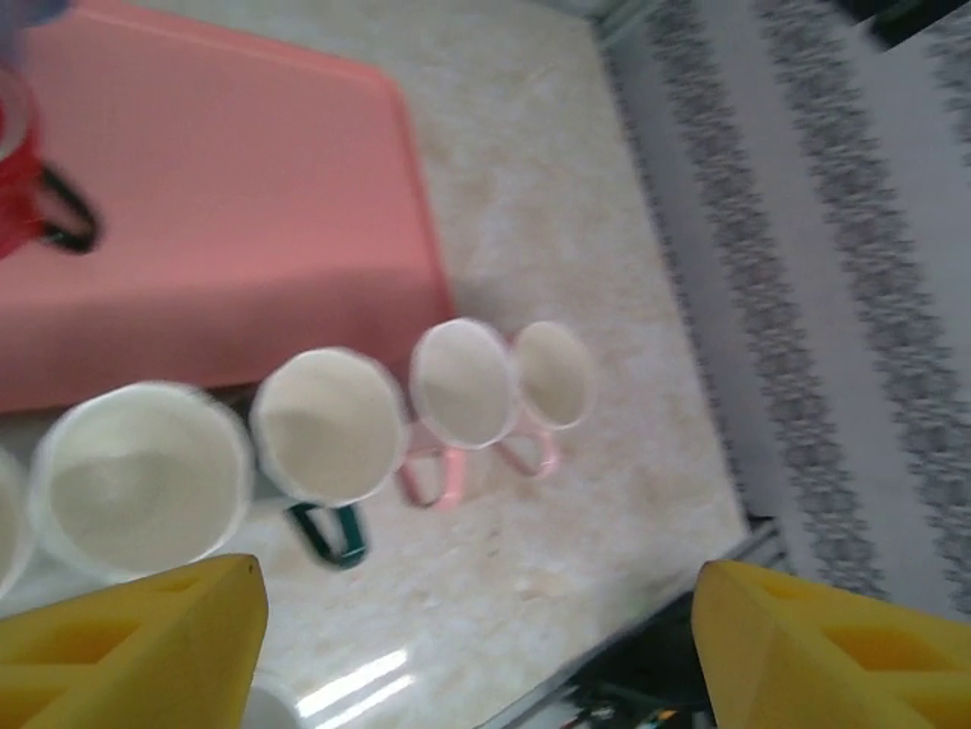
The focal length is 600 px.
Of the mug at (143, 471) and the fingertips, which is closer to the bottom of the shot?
the fingertips
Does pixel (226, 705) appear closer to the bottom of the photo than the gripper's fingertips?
yes
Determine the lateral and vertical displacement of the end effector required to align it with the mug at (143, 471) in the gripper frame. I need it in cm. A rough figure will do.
left by 20 centimetres and down by 14 centimetres
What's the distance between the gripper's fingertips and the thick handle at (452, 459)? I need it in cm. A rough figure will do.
28 centimetres
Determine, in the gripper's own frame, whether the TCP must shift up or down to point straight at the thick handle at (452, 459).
down
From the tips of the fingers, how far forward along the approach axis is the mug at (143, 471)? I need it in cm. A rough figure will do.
22 centimetres
